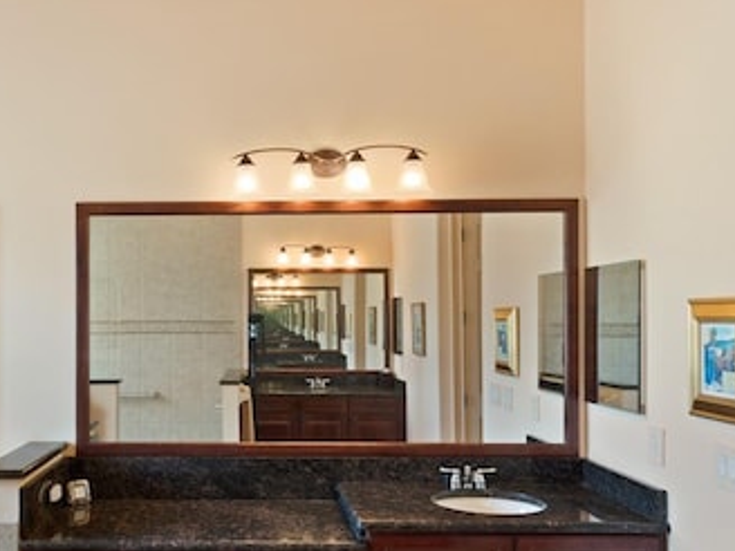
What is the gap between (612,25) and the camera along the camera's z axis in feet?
8.96

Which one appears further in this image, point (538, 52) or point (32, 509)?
point (538, 52)

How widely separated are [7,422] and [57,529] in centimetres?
56

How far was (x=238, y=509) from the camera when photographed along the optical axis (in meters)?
2.54

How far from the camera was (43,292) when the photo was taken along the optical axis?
101 inches

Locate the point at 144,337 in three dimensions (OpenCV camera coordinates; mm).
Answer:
(-870, 241, 2625)

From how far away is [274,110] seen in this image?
2.73 m

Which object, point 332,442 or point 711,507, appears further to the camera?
point 332,442

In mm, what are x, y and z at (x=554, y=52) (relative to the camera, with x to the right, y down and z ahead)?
(690, -853, 2898)

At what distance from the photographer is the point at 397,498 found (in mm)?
2541

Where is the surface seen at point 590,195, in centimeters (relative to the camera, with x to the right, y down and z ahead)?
(82, -30, 288)

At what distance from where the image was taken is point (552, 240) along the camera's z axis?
9.53 ft

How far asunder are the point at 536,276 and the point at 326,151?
96 cm

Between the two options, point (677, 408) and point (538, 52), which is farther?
point (538, 52)

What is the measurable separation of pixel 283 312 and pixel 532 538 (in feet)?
3.83

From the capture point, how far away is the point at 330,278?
9.22 ft

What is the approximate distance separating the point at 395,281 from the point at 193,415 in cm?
96

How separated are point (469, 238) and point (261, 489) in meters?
1.27

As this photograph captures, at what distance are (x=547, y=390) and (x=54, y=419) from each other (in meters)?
1.92

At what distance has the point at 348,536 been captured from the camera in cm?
230

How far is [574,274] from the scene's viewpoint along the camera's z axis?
114 inches
